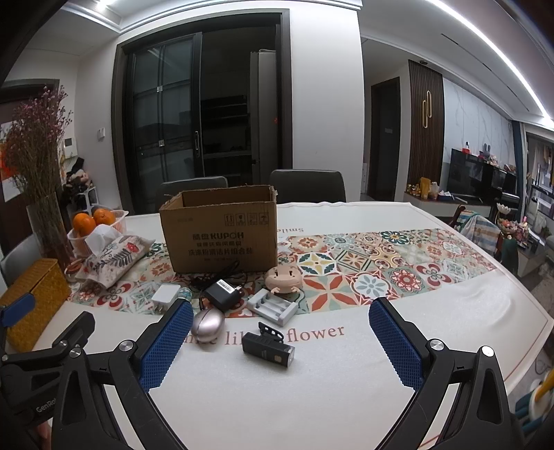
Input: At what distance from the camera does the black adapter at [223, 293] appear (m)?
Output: 0.341 meters.
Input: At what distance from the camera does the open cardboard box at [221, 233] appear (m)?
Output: 0.388 meters.
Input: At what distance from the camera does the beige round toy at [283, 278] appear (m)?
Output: 0.365 meters.
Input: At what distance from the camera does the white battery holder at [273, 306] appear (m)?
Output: 0.343 meters.
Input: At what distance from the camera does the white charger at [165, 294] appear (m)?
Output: 0.337 meters.
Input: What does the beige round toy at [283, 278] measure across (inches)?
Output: 2.6 inches.
